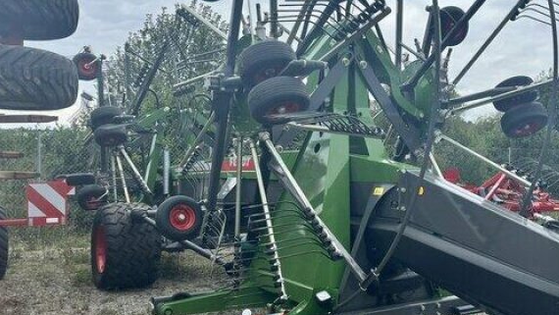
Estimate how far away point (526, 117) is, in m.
4.629
